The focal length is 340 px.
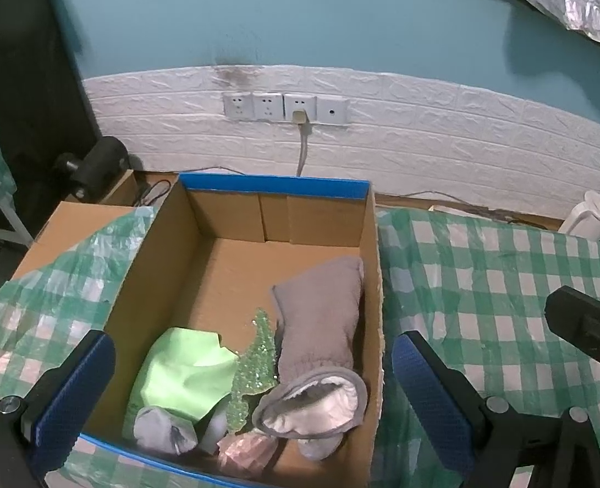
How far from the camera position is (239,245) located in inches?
17.59

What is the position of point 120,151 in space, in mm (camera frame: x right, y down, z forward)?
(-576, -303, 956)

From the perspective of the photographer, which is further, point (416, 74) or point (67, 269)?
point (416, 74)

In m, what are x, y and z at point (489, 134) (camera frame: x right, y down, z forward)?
(0.529, -0.287, 0.786)

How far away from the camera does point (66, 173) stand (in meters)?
0.855

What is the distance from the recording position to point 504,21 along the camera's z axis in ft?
1.800

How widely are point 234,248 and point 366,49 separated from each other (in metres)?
0.581

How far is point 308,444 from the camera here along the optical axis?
259 millimetres

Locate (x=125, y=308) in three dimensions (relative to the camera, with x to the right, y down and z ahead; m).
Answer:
(-0.160, 0.062, 0.279)

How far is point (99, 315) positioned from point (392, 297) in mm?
372

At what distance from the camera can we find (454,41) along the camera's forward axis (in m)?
0.626

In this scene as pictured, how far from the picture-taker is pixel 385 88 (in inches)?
29.98

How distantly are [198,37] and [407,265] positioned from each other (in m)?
0.743

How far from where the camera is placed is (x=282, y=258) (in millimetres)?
436

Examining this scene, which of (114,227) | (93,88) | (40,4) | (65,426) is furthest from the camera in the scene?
(93,88)

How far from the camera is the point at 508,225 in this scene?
44.9 centimetres

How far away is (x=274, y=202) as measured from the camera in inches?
15.54

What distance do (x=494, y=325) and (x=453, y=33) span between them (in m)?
0.637

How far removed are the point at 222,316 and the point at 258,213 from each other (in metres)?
0.132

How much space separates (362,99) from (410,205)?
1.218 feet

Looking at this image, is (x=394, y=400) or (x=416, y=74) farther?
(x=416, y=74)

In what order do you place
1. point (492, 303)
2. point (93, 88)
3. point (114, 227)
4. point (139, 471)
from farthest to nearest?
point (93, 88), point (114, 227), point (492, 303), point (139, 471)

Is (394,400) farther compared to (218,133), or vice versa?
(218,133)
